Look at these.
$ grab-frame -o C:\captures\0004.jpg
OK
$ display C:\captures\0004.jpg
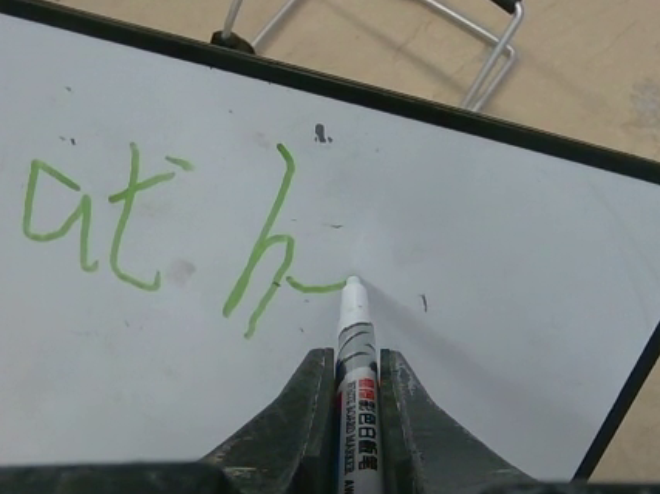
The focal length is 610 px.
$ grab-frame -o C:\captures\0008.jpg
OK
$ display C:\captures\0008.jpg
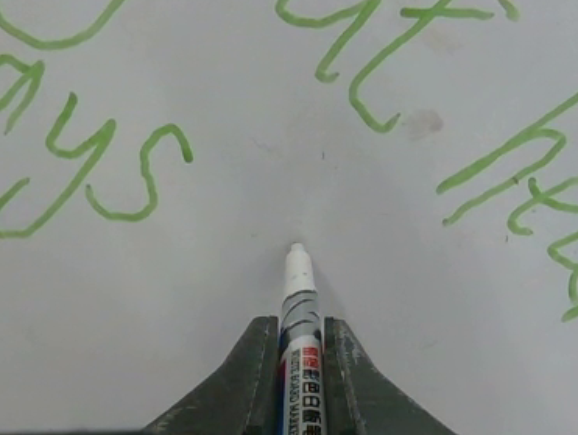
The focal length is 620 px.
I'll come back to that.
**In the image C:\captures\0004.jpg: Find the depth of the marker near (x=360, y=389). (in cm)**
The depth is 12 cm.

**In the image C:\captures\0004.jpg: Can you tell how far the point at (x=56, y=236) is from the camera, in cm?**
It's 18 cm away.

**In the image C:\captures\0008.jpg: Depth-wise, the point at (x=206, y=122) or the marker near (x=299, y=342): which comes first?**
The marker near (x=299, y=342).

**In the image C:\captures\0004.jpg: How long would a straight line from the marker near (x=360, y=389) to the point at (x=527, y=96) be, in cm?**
Around 33 cm.

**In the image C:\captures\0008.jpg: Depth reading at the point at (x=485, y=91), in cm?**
About 16 cm from the camera.

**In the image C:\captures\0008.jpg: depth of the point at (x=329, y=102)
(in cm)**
Around 17 cm.

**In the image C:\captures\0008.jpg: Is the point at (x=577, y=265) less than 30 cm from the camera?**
Yes

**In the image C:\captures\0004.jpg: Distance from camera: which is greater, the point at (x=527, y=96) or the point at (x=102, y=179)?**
Farther: the point at (x=527, y=96)

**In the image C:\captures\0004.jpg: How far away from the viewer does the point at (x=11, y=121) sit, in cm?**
The depth is 16 cm.

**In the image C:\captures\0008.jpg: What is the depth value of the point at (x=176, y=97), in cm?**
Roughly 17 cm.

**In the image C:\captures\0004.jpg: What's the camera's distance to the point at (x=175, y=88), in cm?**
15 cm, roughly.

